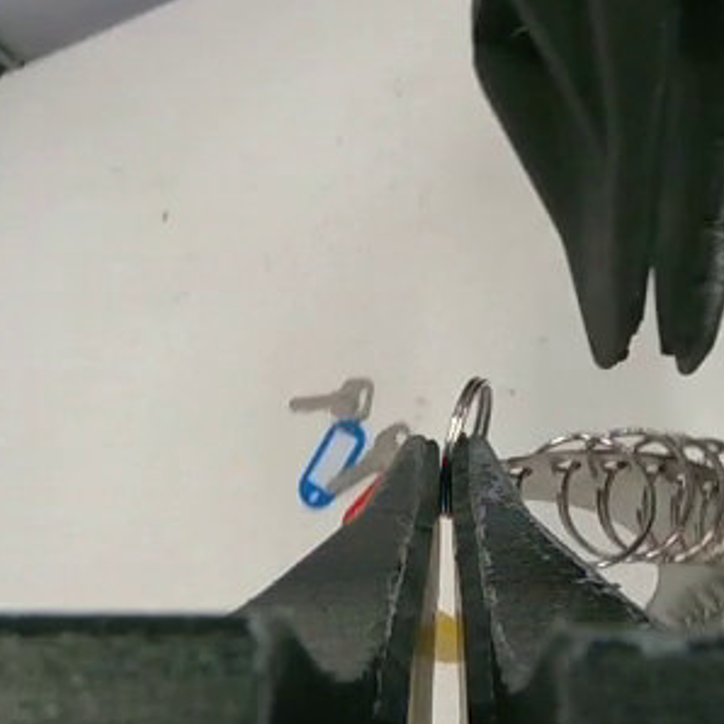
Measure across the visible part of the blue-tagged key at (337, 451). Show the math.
Actual size ≈ 5.0 cm
Endpoints: (306, 505), (356, 421)
Size in pixels = √((356 - 306)² + (505 - 421)²) = 98 px
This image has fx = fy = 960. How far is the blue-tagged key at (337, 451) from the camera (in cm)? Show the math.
Distance from the camera = focal length × actual size / size in pixels = 960 × 5.0 / 98 = 49.0 cm
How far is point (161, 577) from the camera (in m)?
0.51
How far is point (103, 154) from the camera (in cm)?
71.6
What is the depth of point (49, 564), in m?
0.56
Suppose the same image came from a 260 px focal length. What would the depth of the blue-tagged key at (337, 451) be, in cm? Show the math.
Distance from the camera = focal length × actual size / size in pixels = 260 × 5.0 / 98 = 13.3 cm
